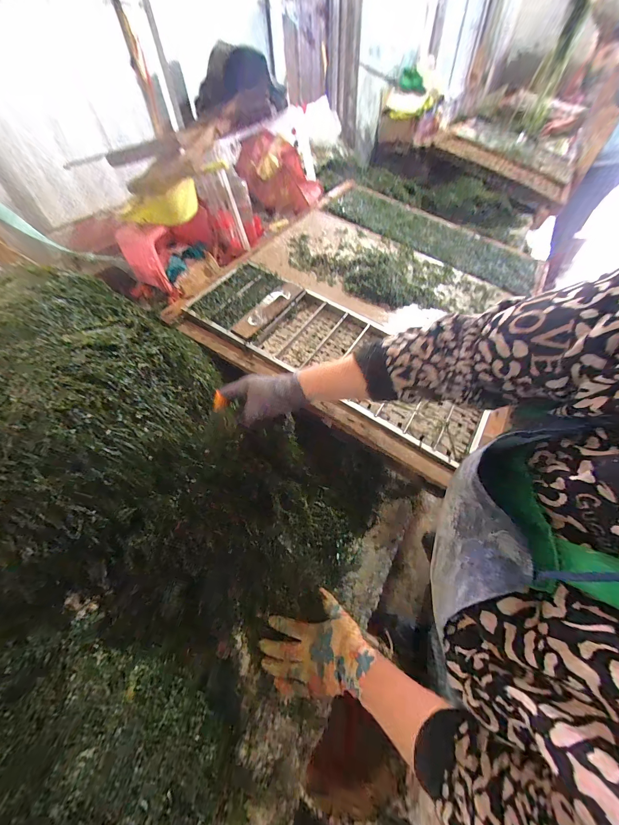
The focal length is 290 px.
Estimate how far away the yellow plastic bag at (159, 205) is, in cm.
80.2
